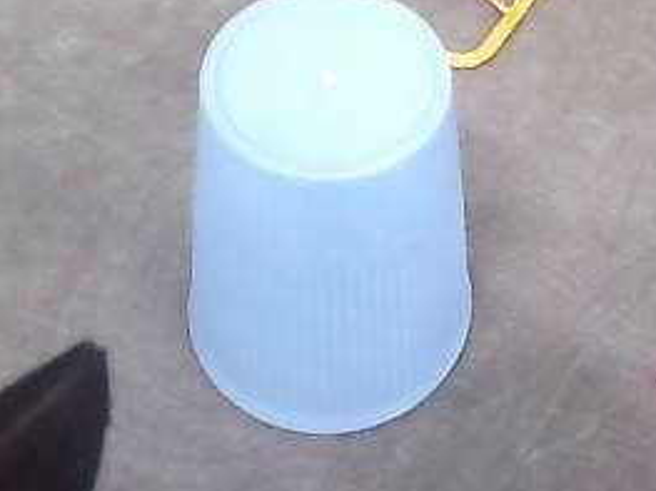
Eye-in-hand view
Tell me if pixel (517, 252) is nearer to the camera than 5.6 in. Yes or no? No
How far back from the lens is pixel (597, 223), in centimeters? 35.2 cm
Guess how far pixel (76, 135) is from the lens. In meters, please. 0.371 m
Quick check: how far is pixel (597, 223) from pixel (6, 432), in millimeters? 271 mm
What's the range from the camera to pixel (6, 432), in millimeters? 107 mm
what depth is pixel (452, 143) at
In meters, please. 0.262 m
